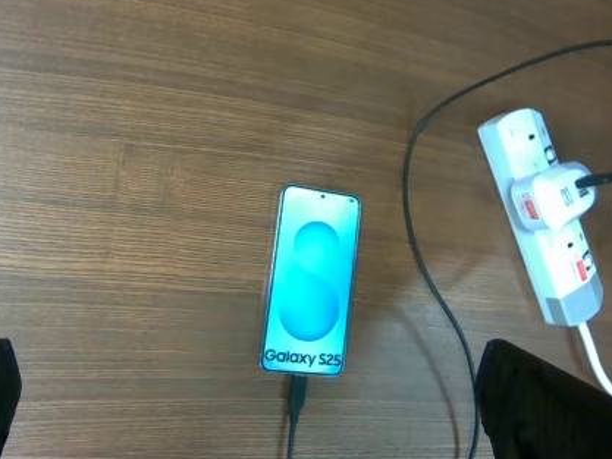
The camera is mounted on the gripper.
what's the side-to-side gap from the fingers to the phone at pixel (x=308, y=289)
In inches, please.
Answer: 1.7 in to the right or so.
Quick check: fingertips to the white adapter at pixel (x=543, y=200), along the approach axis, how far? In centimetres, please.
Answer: Estimated 28.8 cm.
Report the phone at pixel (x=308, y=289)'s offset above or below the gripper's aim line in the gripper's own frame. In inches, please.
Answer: In the end effector's frame, the vertical correction needed to align with the phone at pixel (x=308, y=289) is 6.3 in down.
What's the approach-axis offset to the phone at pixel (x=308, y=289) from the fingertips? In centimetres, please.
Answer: 23.7 cm along the approach axis.
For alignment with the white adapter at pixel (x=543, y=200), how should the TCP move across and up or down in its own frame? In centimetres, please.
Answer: It's 24.5 cm to the right and 10.7 cm down in the gripper's frame.
